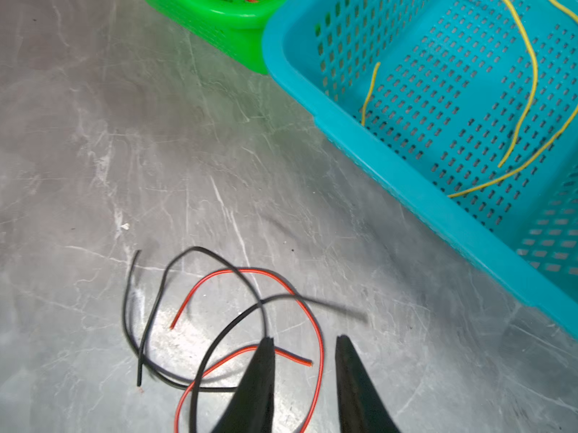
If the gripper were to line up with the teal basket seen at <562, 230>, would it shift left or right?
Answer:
right
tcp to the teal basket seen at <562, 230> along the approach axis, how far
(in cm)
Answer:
9.9
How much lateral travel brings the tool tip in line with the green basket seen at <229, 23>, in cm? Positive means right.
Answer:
-5.9
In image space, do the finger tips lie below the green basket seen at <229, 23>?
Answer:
yes
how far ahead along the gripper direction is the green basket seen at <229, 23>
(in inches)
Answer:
5.7
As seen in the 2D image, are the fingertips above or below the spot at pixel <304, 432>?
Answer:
above
